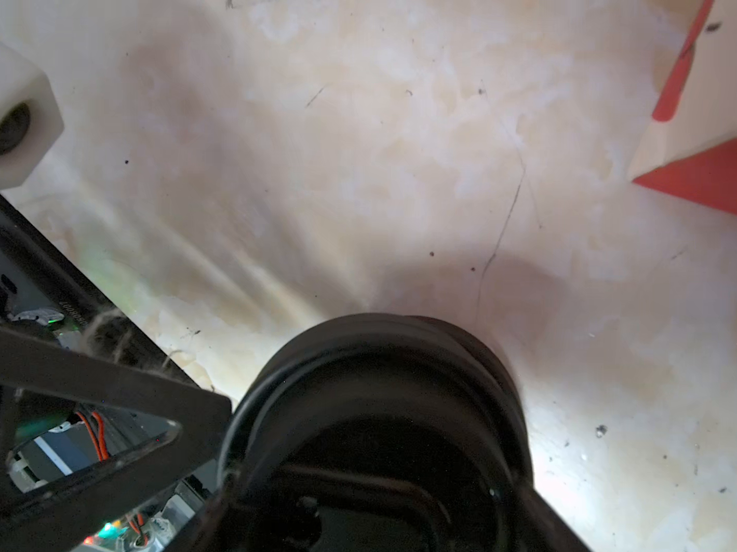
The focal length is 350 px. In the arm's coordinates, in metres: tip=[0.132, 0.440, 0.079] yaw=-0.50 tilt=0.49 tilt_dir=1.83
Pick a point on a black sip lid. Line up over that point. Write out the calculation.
Black sip lid: at (370, 533)
Spot straight below the gripper: (369, 494)
Offset right in the image ≈ 0.004 m
Offset up in the image ≈ 0.000 m
Image right, in the arm's axes = (cos(yaw), sin(yaw)) = (cos(-0.50), sin(-0.50)) = (0.878, -0.479)
Image up, in the arm's axes = (-sin(yaw), cos(yaw)) = (0.479, 0.878)
Move = offset right × image right + offset up × image up = 0.004 × (0.878, -0.479) + 0.000 × (0.479, 0.878) = (0.004, -0.002) m
New position = tip + move = (0.132, 0.440) + (0.004, -0.002) = (0.136, 0.438) m
Distance to move = √(0.004² + (-0.002)²) = 0.004 m
Already lined up (within 0.02 m)? 0.004 < 0.02, so yes
